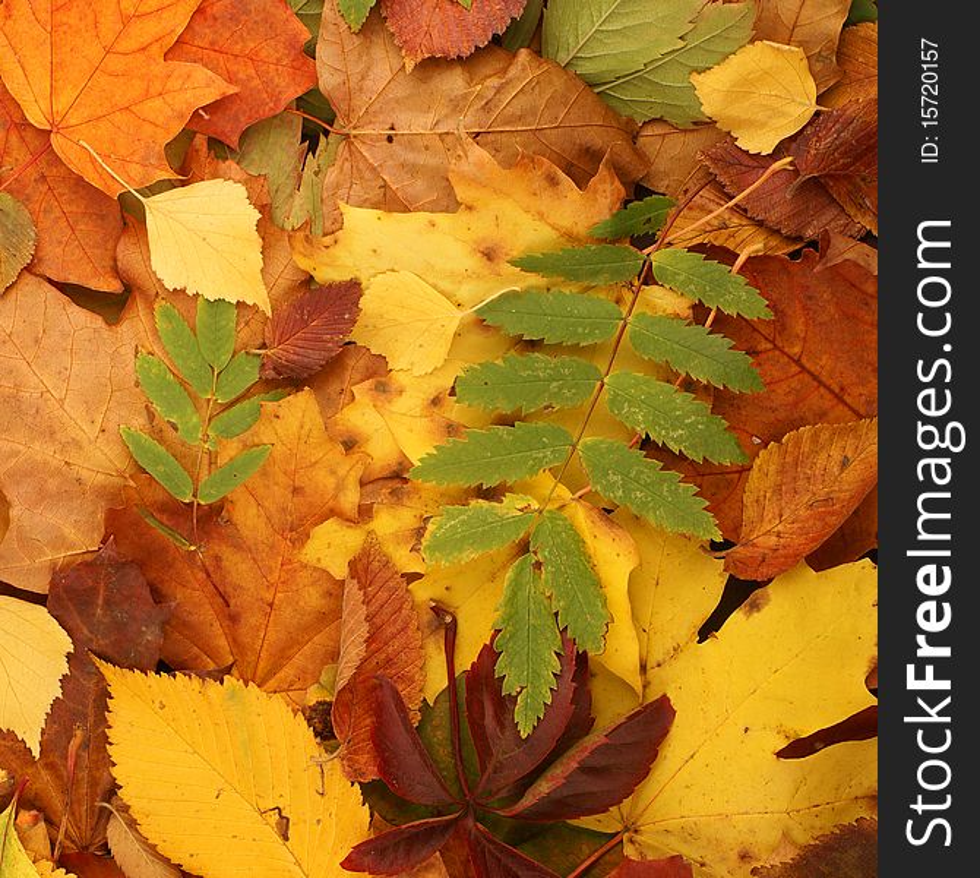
Judge whether the point at (91, 545) lies more than 24cm away from the camera. (yes/no)

yes

Judge whether the orange-brown leaf seen at (378, 657) lies more than 25cm away from the camera. (yes/no)

yes

Judge whether the yellow birch leaf seen at (208, 242) lies more than 100cm away from the camera. (yes/no)

no

Judge whether the brown dried leaf seen at (802, 495) lies more than 70cm away from the camera. (yes/no)

no

Judge whether the dark red palmate leaf seen at (598, 768) lies more than 65cm away from the camera. (yes/no)

no

Judge whether the yellow maple leaf seen at (752, 719) lies more than 20cm away from the camera. (yes/no)

yes

